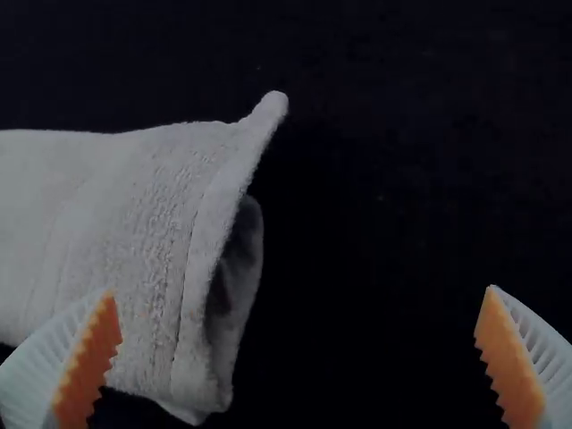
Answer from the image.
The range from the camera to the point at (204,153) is 6.0 inches.
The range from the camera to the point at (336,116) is 7.4 inches.
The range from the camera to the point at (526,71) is 6.7 inches.
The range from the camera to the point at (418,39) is 7.6 inches.
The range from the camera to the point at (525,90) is 6.5 inches.
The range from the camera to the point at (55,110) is 10.2 inches.
